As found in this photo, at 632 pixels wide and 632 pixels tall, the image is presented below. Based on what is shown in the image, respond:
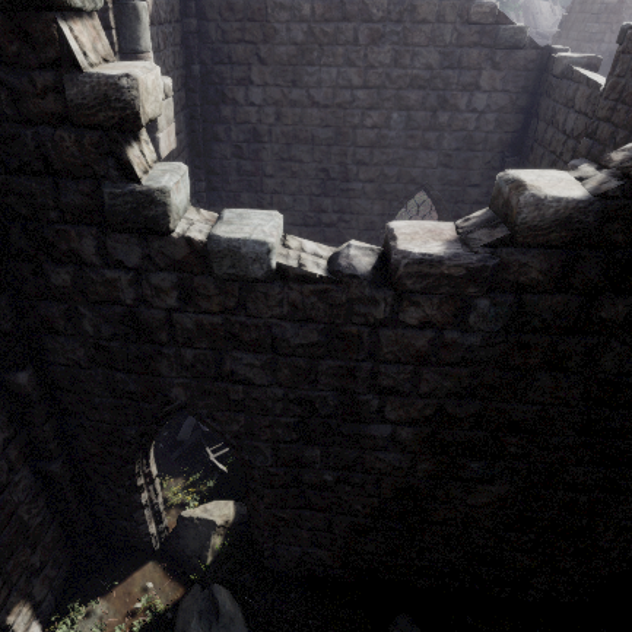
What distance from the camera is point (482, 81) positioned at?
1225cm

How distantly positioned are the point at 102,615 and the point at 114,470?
2.59 m

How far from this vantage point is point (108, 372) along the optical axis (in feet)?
18.2

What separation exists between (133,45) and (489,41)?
8549mm

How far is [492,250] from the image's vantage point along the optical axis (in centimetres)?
462

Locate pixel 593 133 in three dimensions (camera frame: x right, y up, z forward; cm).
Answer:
(481, 321, 897)

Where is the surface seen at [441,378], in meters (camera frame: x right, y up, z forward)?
(1.37, -0.71, 5.44)

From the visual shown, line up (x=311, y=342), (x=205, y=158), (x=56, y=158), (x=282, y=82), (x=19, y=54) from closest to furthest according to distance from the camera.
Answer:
1. (x=19, y=54)
2. (x=56, y=158)
3. (x=311, y=342)
4. (x=282, y=82)
5. (x=205, y=158)

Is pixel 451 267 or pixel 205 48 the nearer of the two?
pixel 451 267

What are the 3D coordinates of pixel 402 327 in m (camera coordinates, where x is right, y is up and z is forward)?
(0.88, -0.13, 5.08)

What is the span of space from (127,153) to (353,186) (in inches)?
395

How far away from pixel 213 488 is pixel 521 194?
24.9 ft

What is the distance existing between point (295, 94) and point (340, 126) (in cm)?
146

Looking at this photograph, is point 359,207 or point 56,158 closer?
point 56,158

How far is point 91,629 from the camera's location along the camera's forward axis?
6.58m

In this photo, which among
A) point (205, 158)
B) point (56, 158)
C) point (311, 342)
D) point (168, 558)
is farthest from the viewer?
point (205, 158)

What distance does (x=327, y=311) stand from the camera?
4.99 m

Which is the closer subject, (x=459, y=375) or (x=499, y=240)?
(x=499, y=240)

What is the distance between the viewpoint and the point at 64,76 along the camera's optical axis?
3.86 metres

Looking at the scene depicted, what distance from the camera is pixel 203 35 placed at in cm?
1167

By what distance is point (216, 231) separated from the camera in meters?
4.62

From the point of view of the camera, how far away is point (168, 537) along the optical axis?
813 cm

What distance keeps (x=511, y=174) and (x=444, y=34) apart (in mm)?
8782
